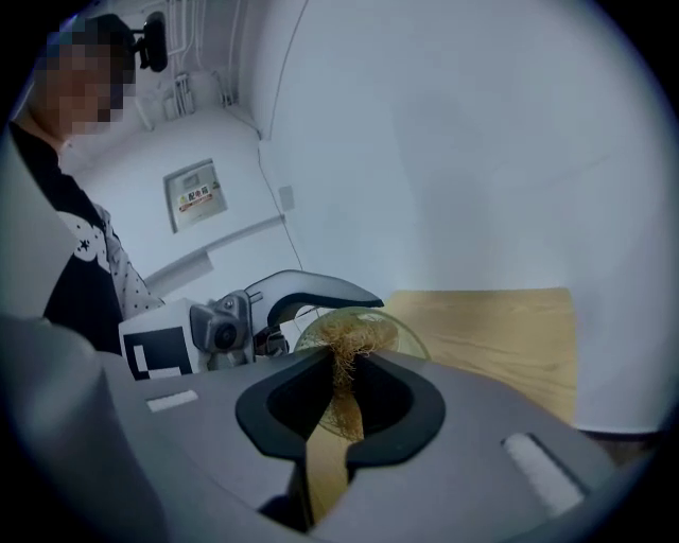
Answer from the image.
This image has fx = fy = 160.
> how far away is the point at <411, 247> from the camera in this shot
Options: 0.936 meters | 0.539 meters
0.539 meters
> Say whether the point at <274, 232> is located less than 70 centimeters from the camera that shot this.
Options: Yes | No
No
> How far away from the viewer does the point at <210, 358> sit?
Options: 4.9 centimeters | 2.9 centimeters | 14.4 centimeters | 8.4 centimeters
8.4 centimeters
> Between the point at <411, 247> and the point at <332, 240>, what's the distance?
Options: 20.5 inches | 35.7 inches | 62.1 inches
20.5 inches
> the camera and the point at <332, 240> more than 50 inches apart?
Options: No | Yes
No
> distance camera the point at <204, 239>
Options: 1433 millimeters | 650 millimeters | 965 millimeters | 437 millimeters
965 millimeters
